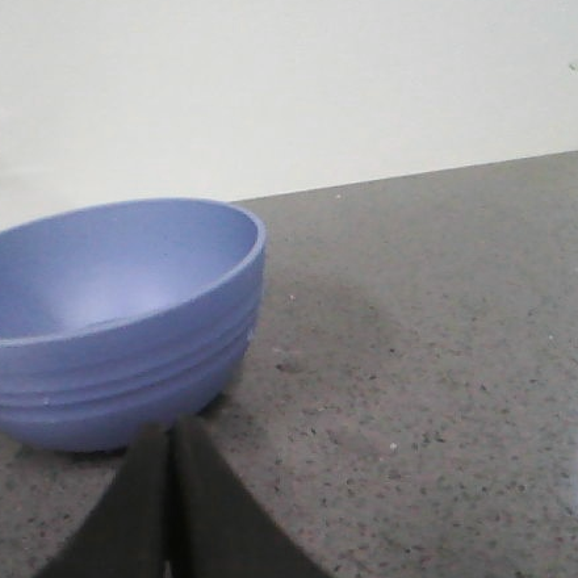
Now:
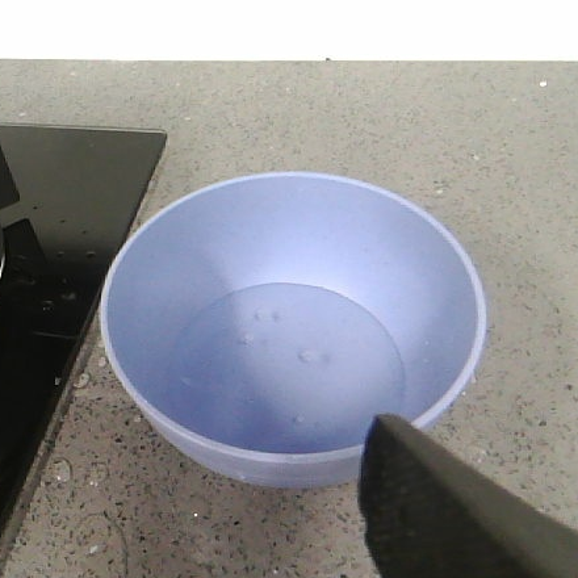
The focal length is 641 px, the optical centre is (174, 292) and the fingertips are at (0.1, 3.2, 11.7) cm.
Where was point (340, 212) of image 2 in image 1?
[152, 231]
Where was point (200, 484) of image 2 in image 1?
[28, 494]
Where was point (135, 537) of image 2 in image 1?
out of view
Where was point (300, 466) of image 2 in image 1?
[90, 341]
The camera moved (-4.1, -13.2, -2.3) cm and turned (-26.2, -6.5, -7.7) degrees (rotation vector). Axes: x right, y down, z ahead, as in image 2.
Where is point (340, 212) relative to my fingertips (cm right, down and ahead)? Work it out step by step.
Match in image 1: (152, 231)
Lens distortion: small
With the camera's turn undone = (152, 231) rotated by (26.2, 6.5, 7.7) degrees = (261, -101)
Parallax in y = -101 − 212 = -313 px
Pixels from centre = -101 − 292 = -393 px
Depth = (focal length × move down − pixels from centre × move ahead) ÷ parallax = (641 × (-13.2) − (-393) × (-2.3)) ÷ (-313) = (-8461.2 − 903.9) ÷ (-313) = -9365.1 ÷ (-313) = 29.9 cm
Right of the camera = (x − centre x) × depth ÷ focal length = (340 − 174) × 29.9 ÷ 641 = 7.7 cm
Down from the camera = (y − centre y) × depth ÷ focal length = (212 − 292) × 29.9 ÷ 641 = -3.7 cm
Offset = (right, down, depth) − fingertips = (7.7, -3.7, 29.9) − (0.1, 3.2, 11.7) = (7.6, -6.9, 18.2) cm
Between the fingers? no
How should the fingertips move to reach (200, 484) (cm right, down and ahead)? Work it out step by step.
Match in image 1: (28, 494)
Lens distortion: small
With the camera's turn undone = (28, 494) rotated by (26.2, 6.5, 7.7) degrees = (102, 178)
Parallax in y = 178 − 484 = -306 px
Pixels from centre = 178 − 292 = -114 px
Depth = (focal length × move down − pixels from centre × move ahead) ÷ parallax = (641 × (-13.2) − (-114) × (-2.3)) ÷ (-306) = (-8461.2 − 262.2) ÷ (-306) = -8723.4 ÷ (-306) = 28.5 cm
Right of the camera = (x − centre x) × depth ÷ focal length = (200 − 174) × 28.5 ÷ 641 = 1.2 cm
Down from the camera = (y − centre y) × depth ÷ focal length = (484 − 292) × 28.5 ÷ 641 = 8.5 cm
Offset = (right, down, depth) − fingertips = (1.2, 8.5, 28.5) − (0.1, 3.2, 11.7) = (1.1, 5.3, 16.8) cm
Between the fingers? no
